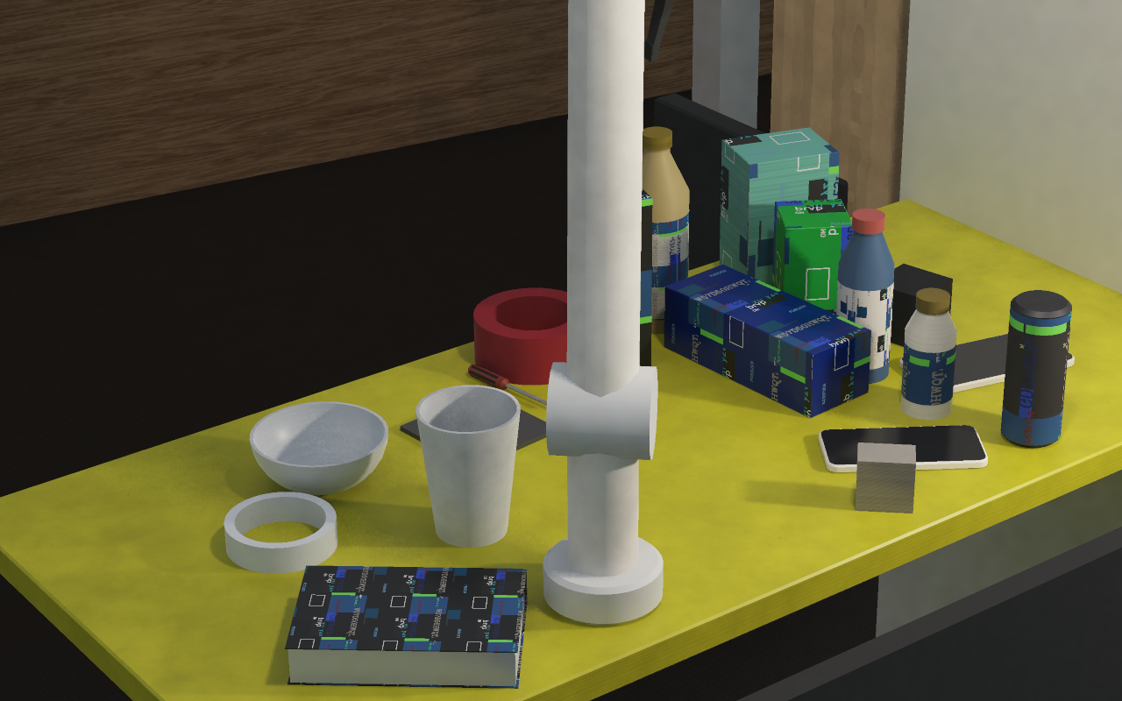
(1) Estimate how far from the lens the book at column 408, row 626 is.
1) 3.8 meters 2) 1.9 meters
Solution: 2
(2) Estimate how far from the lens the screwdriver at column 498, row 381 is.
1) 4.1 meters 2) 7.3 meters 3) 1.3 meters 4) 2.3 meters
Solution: 4
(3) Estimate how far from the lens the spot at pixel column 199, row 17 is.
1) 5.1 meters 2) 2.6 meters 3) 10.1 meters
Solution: 1
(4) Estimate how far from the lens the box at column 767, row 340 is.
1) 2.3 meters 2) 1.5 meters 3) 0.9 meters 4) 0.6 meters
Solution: 1
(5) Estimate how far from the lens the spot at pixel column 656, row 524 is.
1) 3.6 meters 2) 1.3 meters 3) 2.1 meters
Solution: 3
